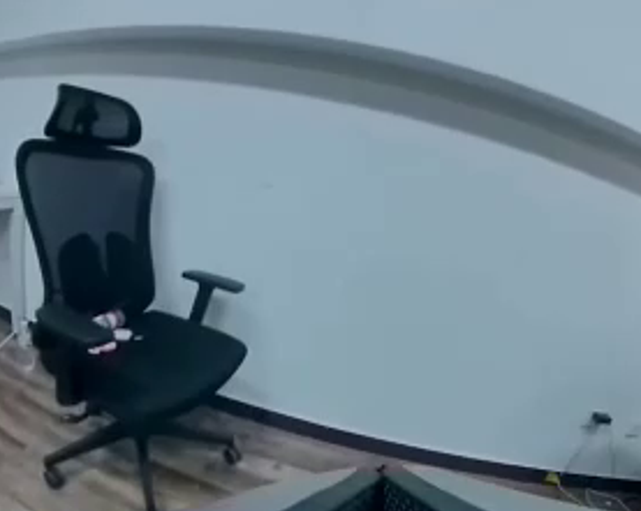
distance camera to the point at <447, 153> (feet) = 3.7
the point at <575, 341> to the point at <334, 426> straight line (feet) = 3.5
the point at <334, 426> compared to the point at <299, 45>, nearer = point at <299, 45>
nearer item, the point at <167, 75> vs the point at <575, 341> = point at <575, 341>
sensor-to-point at <133, 160> distance (feet) = 4.1
the point at <133, 315> camera range (feet) = 4.1
